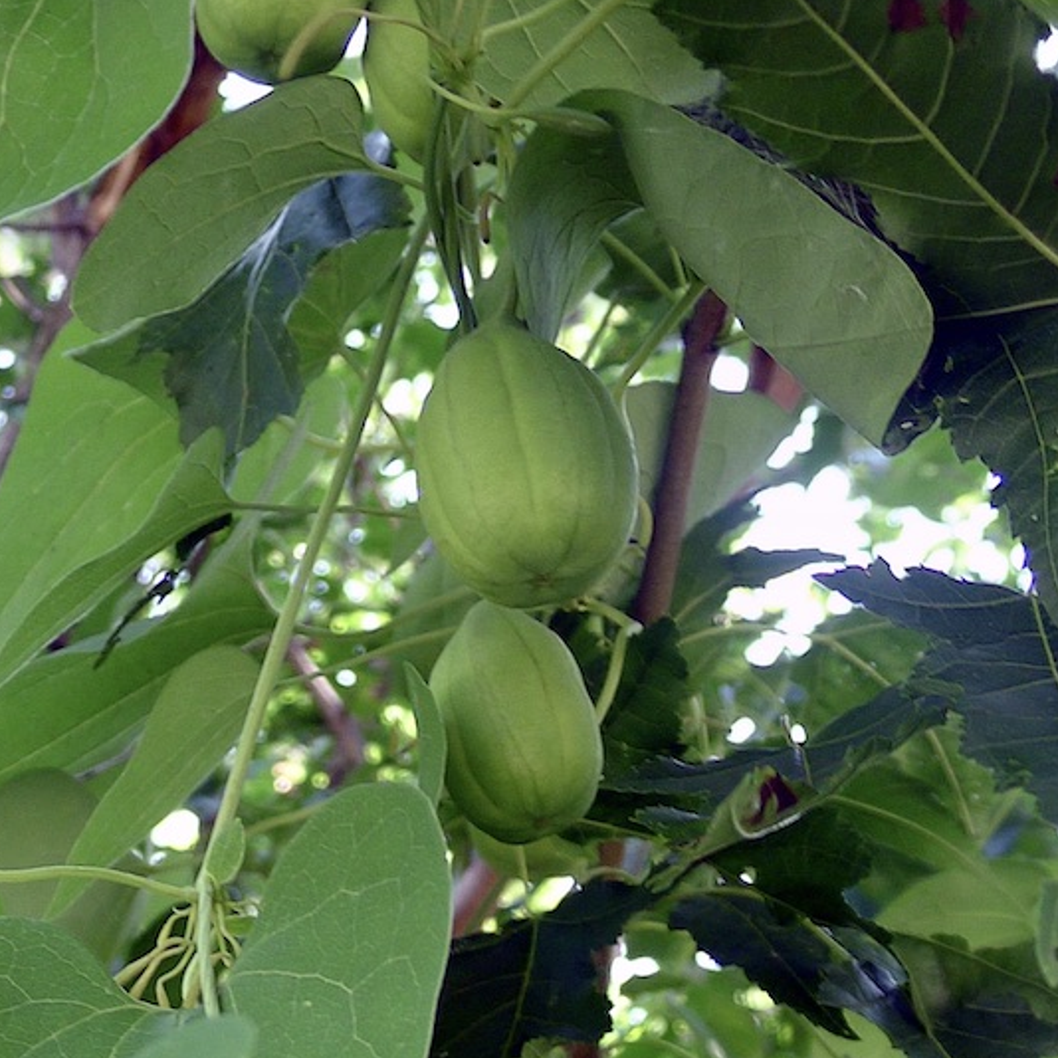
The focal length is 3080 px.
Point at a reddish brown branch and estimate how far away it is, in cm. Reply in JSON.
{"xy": [680, 460], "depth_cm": 56.1}
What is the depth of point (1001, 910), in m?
0.61
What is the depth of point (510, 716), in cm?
46.8
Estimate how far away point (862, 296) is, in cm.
44.8
